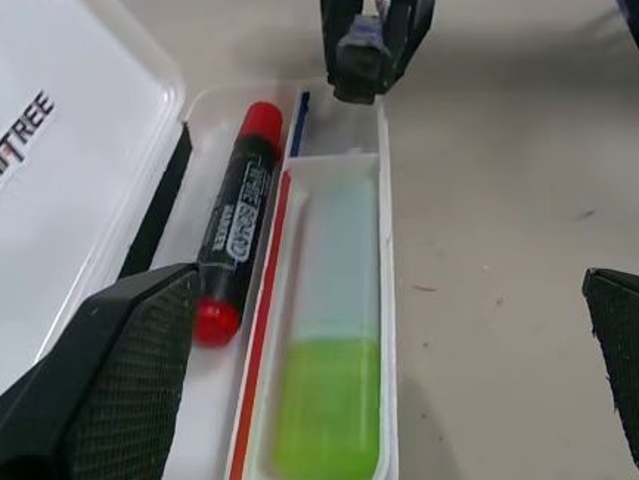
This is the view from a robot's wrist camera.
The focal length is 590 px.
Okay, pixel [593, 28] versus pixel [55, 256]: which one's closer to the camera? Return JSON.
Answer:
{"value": "pixel [55, 256]"}
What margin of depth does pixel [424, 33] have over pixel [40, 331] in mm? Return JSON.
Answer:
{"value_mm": 41}
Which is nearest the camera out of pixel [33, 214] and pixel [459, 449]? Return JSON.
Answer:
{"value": "pixel [459, 449]"}
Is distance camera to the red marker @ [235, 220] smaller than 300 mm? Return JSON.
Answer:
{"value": true}
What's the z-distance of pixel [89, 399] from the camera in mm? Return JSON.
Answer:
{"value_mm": 63}
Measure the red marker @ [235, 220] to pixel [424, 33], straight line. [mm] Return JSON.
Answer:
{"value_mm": 94}
